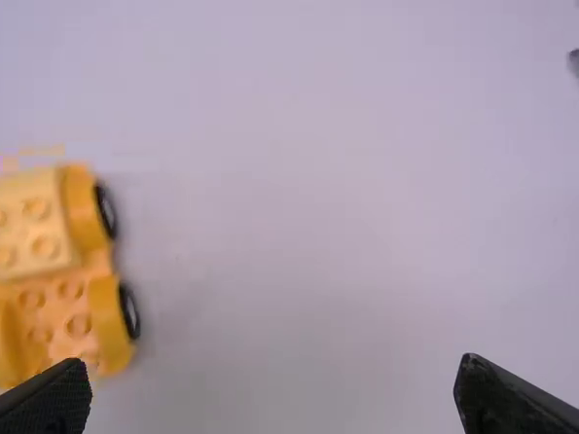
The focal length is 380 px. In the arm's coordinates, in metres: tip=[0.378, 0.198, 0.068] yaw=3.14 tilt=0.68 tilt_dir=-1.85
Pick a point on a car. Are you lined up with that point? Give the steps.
Car: pixel (37, 233)
Spot straight below the gripper: (227, 346)
Gap right in the picture ≈ -0.079 m
Gap up in the picture ≈ 0.048 m
Picture right, in the arm's axes = (cos(yaw), sin(yaw)) = (cos(3.14), sin(3.14)) = (-1.000, 0.002)
Picture up, in the arm's axes = (-sin(yaw), cos(yaw)) = (-0.002, -1.000)
Move = gap right · picture right + gap up · picture up = -0.079 · (-1.000, 0.002) + 0.048 · (-0.002, -1.000) = (0.079, -0.048) m
New position = tip + move = (0.378, 0.198) + (0.079, -0.048) = (0.457, 0.150) m
Length of the move = √(0.079² + (-0.048)²) = 0.092 m
Lined up (within 0.02 m)? 0.092 ≥ 0.02, so no
